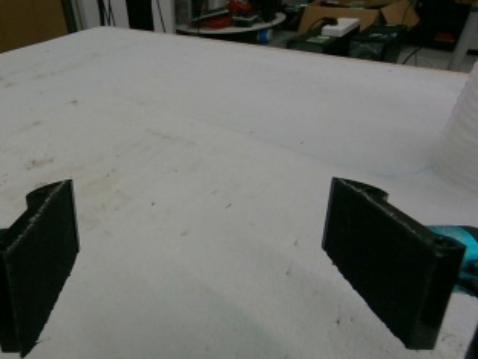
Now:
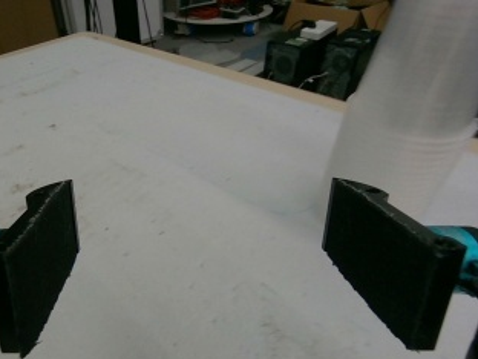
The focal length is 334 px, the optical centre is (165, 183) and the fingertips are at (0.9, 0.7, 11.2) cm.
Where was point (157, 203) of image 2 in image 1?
[214, 172]
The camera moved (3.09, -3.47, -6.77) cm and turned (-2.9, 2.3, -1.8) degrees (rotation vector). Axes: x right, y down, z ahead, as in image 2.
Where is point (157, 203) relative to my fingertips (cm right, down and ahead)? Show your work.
Same point in image 1: (214, 172)
Lens distortion: small
With the camera's turn undone = (214, 172) rotated by (2.9, -2.3, 1.8) degrees = (201, 156)
Shift in y = 156 − 203 = -47 px
Pixels from centre = 156 − 183 = -27 px
Depth = (focal length × move down − pixels from centre × move ahead) / shift = (334 × (-3.47) − (-27) × (-6.77)) / (-47) = (-1158.98 − 182.79) / (-47) = -1341.77 / (-47) = 28.5 cm
Right of the camera = (x − centre x) × depth / focal length = (157 − 165) × 28.5 / 334 = -0.7 cm
Down from the camera = (y − centre y) × depth / focal length = (203 − 183) × 28.5 / 334 = 1.7 cm
Offset = (right, down, depth) − fingertips = (-0.7, 1.7, 28.5) − (0.9, 0.7, 11.2) = (-1.6, 1.0, 17.3) cm
Between the fingers? no
